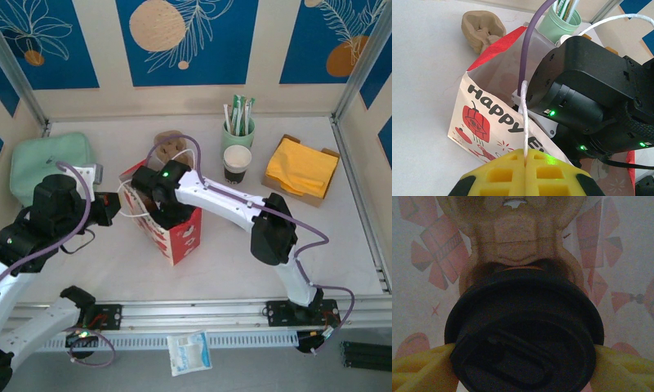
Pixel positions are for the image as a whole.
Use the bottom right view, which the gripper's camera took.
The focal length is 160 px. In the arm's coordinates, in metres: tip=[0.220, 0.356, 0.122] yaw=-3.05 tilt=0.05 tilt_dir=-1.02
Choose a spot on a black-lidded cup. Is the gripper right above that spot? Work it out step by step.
Black-lidded cup: pixel (523, 331)
Where the gripper would land: (524, 351)
Error right in the picture ≈ 0.000 m
Error up in the picture ≈ 0.027 m
Picture right, in the arm's axes = (cos(yaw), sin(yaw)) = (cos(-3.05), sin(-3.05)) = (-0.996, -0.091)
Picture up, in the arm's axes = (-sin(yaw), cos(yaw)) = (0.091, -0.996)
Move = error right · picture right + error up · picture up = 0.000 · (-0.996, -0.091) + 0.027 · (0.091, -0.996) = (0.002, -0.027) m
New position = tip + move = (0.220, 0.356) + (0.002, -0.027) = (0.222, 0.329) m
Length of the move = √(0.002² + (-0.027)²) = 0.027 m
Lined up (within 0.02 m)? 0.027 ≥ 0.02, so no
